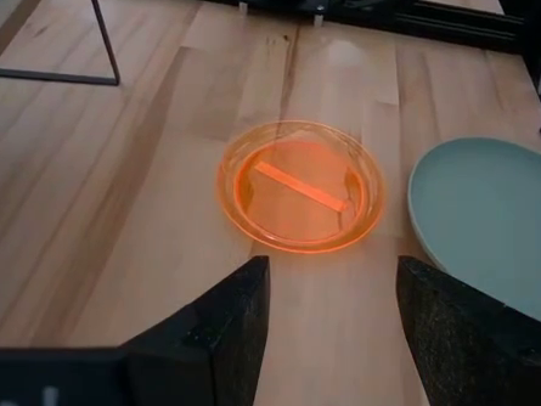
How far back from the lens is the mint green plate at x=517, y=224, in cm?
37.0cm
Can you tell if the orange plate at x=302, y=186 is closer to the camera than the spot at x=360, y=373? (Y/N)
N
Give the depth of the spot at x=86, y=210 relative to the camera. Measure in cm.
36.2cm
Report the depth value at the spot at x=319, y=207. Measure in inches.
14.8in
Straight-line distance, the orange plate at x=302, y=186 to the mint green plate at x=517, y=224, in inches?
8.6in
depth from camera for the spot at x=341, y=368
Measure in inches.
11.5in
